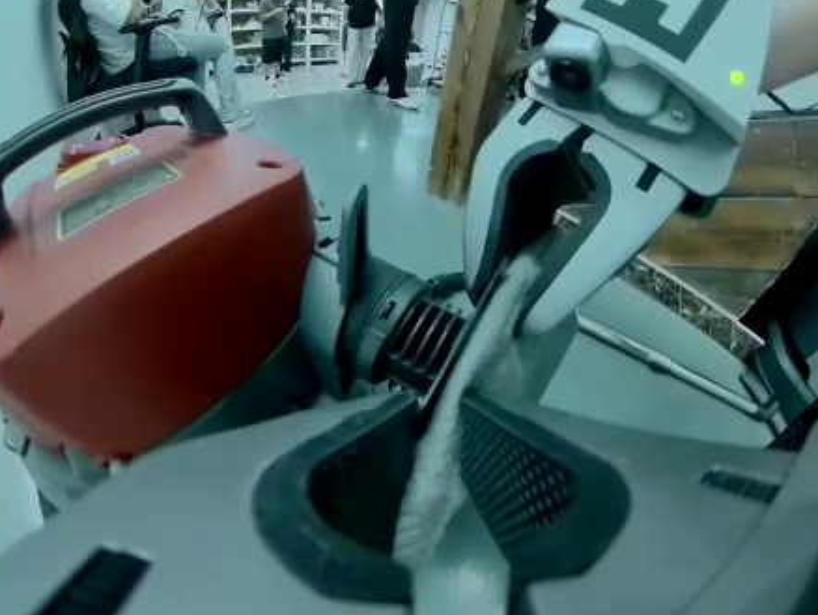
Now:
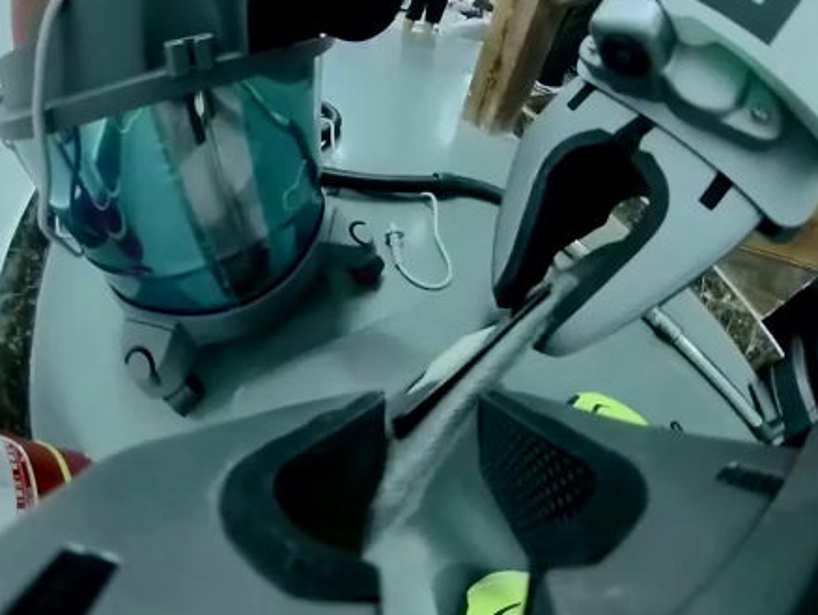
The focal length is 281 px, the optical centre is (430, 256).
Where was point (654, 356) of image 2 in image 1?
[651, 382]
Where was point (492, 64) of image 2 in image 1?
[449, 141]
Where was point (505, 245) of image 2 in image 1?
moved
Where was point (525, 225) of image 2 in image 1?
moved
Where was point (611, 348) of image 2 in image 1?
[619, 398]
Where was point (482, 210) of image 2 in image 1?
hidden
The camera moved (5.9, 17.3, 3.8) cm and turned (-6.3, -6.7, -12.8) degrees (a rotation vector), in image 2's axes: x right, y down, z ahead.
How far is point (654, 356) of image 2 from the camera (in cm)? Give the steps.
In image 1: (651, 382)
Lens distortion: too large to triangulate
Estimated depth ~ 46.2 cm
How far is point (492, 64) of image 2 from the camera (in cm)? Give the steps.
In image 1: (449, 141)
Lens distortion: too large to triangulate
Estimated depth ~ 78.6 cm
